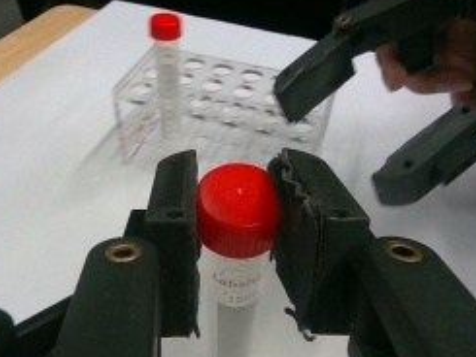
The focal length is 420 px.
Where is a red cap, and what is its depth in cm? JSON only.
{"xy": [239, 212], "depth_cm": 8.4}
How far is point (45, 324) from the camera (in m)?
0.066
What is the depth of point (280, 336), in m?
0.253
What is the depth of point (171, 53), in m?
0.281
